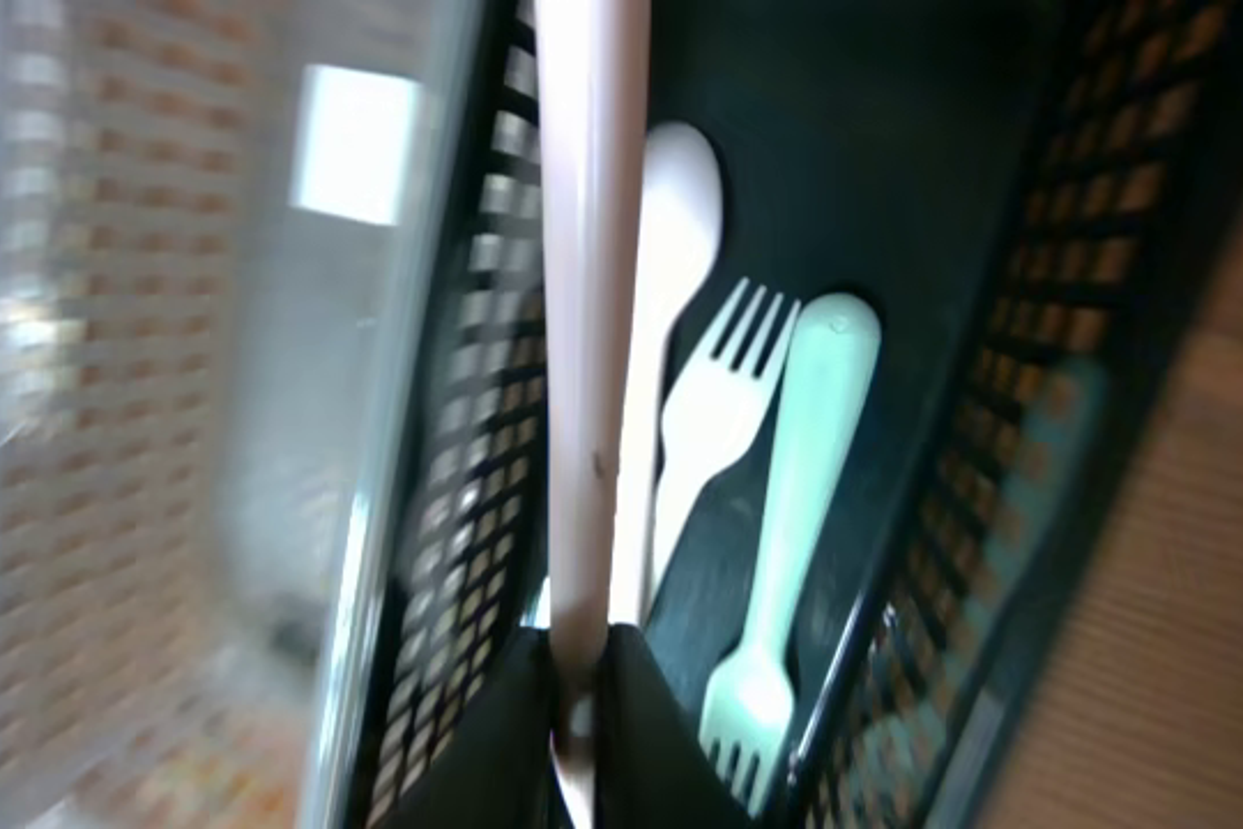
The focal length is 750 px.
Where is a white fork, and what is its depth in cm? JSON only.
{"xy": [719, 401], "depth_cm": 20.7}
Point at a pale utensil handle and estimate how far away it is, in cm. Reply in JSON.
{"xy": [836, 335], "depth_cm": 19.4}
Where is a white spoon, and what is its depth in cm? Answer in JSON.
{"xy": [682, 173], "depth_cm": 20.1}
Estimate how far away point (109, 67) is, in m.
0.196
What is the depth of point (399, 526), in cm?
16.0
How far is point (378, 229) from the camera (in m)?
0.243
